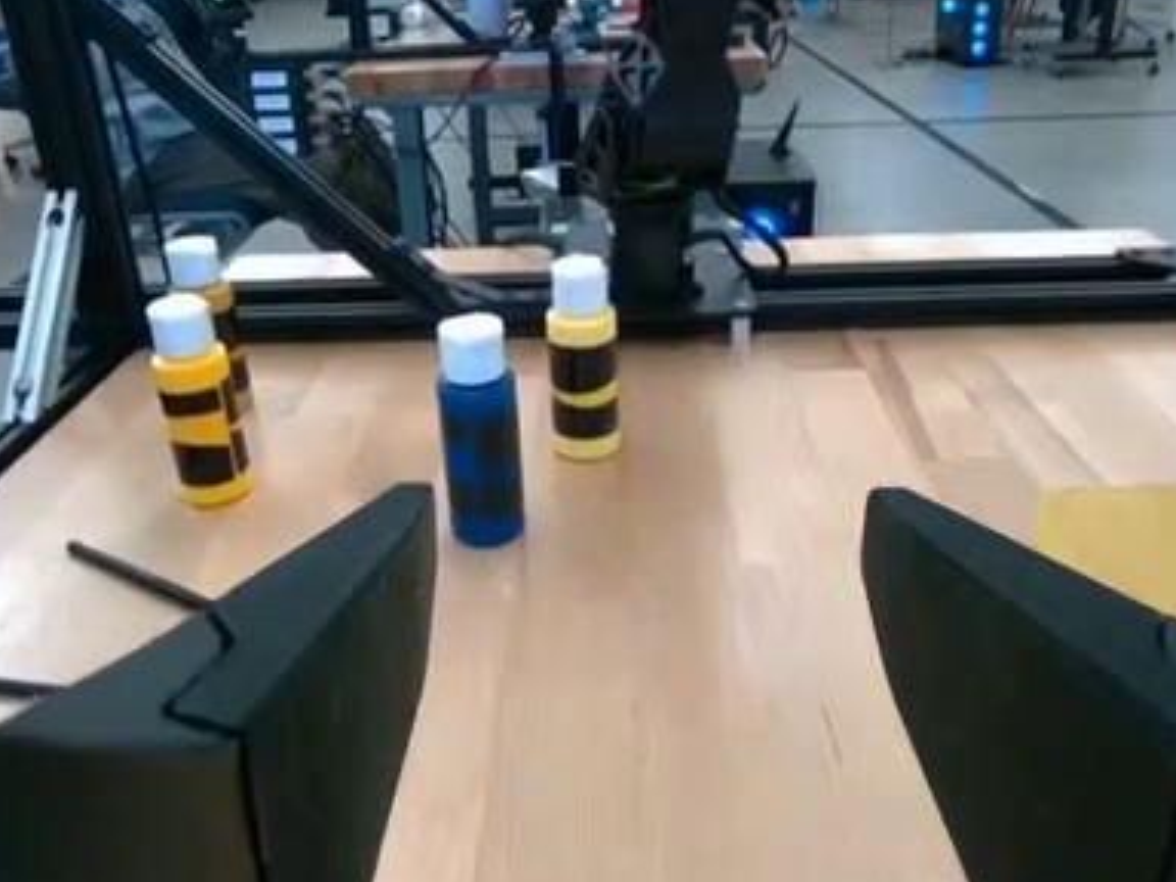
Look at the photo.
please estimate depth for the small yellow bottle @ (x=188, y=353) ~17.8 inches
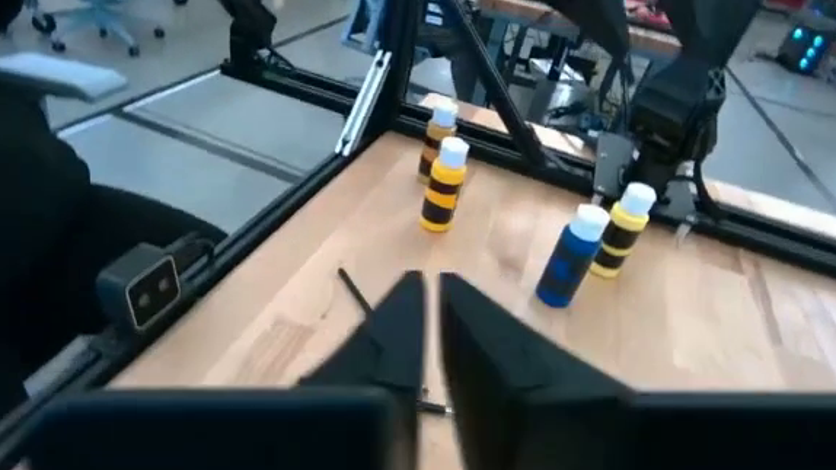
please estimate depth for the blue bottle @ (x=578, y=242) ~15.7 inches
